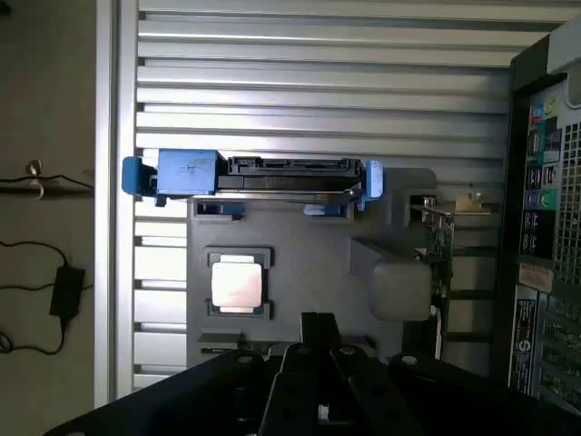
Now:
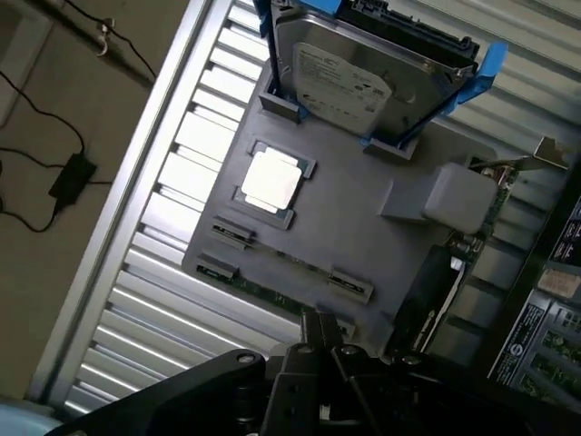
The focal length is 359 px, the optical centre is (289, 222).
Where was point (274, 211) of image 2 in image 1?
[251, 310]
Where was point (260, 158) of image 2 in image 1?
[217, 269]
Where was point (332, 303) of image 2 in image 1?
hidden
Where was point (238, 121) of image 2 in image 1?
[185, 237]
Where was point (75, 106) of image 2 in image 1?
[42, 223]
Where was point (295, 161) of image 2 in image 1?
[251, 258]
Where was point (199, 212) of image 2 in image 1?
[184, 333]
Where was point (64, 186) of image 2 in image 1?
[62, 301]
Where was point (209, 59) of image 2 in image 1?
hidden
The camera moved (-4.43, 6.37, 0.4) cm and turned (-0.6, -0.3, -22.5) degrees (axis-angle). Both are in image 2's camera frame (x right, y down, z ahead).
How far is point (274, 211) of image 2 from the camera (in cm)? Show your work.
Match in image 1: (251, 310)
Lens distortion: small
Corrected for the turn = (251, 310) rotated by (0.6, 0.3, 22.5) degrees = (223, 285)
Shift in y = 285 − 211 = 74 px
Pixels from centre = 285 − 222 = 63 px
Depth = (focal length × move down − pixels from centre × move ahead) ÷ shift = (359 × 6.37 − 63 × 0.4) ÷ 74 = (2286.83 − 25.2) ÷ 74 = 2261.63 ÷ 74 = 30.6 cm
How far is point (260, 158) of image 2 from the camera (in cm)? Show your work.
Match in image 1: (217, 269)
Lens distortion: small
Corrected for the turn = (217, 269) rotated by (0.6, 0.3, 22.5) degrees = (207, 235)
Shift in y = 235 − 158 = 77 px
Pixels from centre = 235 − 222 = 13 px
Depth = (focal length × move down − pixels from centre × move ahead) ÷ shift = (359 × 6.37 − 13 × 0.4) ÷ 77 = (2286.83 − 5.2) ÷ 77 = 2281.63 ÷ 77 = 29.6 cm
